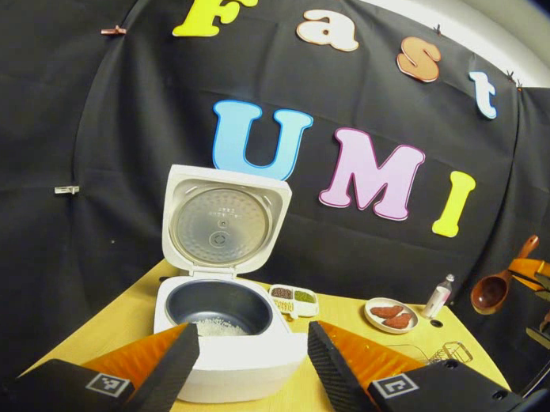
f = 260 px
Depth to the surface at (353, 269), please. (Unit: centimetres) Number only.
86.6
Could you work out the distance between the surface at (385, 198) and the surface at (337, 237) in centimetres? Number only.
22.9
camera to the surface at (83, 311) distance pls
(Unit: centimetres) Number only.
78.9
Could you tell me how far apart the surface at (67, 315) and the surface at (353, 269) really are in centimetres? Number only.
118.4
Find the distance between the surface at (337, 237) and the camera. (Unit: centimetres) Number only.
85.3
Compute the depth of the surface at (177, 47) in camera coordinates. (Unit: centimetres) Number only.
69.1
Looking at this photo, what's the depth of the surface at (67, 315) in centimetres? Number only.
69.1
